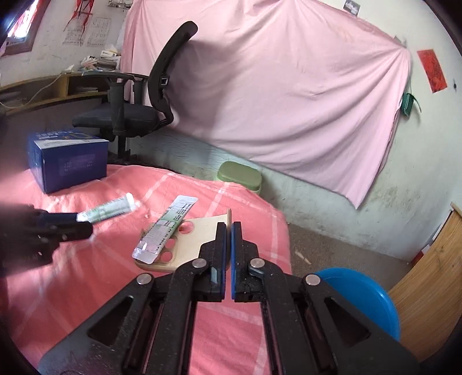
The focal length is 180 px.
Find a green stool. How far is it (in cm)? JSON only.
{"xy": [239, 176], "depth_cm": 90.6}
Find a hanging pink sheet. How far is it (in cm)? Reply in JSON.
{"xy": [274, 95], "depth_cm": 84.6}
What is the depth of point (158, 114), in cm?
92.3
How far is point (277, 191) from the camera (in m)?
1.10
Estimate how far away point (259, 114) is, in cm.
90.7
